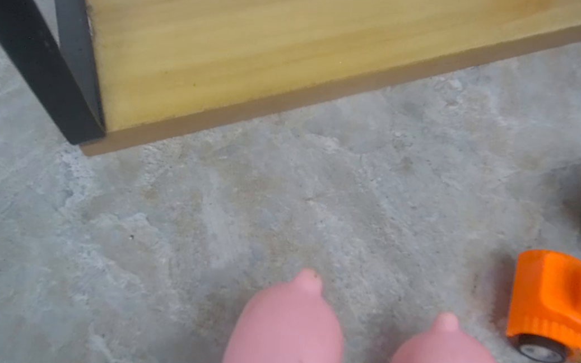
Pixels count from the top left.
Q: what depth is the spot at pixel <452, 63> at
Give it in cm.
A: 18.7 centimeters
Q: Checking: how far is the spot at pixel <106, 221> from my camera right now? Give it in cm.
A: 13.7 centimeters
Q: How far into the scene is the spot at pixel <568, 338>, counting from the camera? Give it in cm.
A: 11.5 centimeters
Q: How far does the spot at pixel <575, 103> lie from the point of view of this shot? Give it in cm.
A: 18.8 centimeters
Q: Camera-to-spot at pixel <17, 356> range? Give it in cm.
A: 11.3 centimeters
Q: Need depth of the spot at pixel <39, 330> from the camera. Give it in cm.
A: 11.7 centimeters
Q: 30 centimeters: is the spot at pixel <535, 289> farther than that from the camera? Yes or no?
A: no
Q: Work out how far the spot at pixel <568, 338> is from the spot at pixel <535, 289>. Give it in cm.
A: 1.5 centimeters
